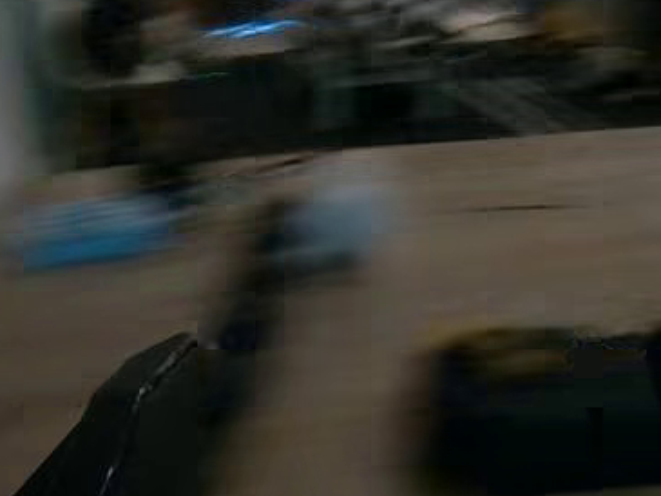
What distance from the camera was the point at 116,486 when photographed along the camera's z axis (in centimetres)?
7.4

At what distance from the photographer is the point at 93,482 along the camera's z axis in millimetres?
74

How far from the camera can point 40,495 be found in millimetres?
76

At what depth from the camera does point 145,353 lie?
10.3cm
